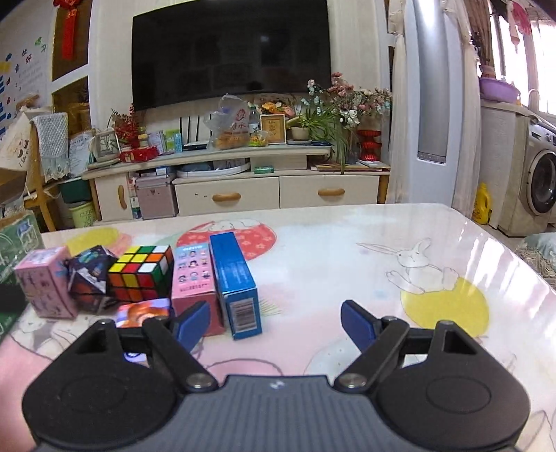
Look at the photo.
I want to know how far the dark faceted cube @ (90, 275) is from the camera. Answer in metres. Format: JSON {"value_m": 0.194}
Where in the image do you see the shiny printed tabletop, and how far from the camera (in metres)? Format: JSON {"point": [347, 243], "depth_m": 0.324}
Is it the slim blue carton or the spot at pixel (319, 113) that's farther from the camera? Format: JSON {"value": "spot at pixel (319, 113)"}
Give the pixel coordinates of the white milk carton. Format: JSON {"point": null}
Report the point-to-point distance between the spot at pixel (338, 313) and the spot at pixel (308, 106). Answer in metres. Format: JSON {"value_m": 1.346}
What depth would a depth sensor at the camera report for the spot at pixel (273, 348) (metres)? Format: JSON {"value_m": 0.186}
